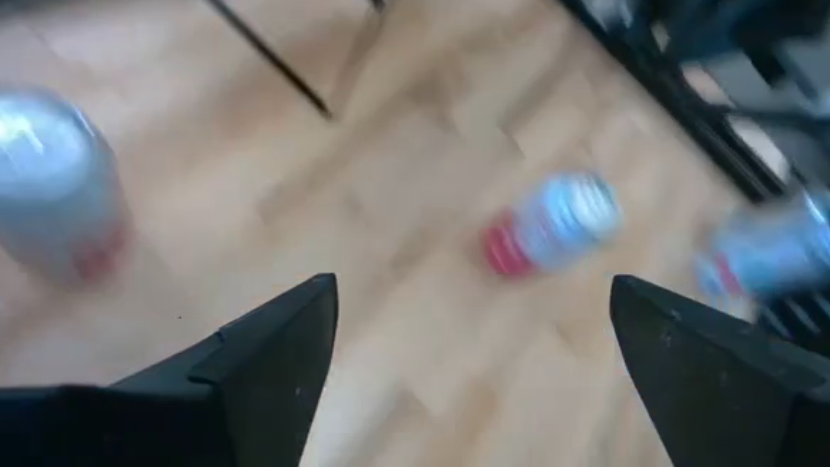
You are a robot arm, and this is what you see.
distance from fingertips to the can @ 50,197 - 0.21 metres
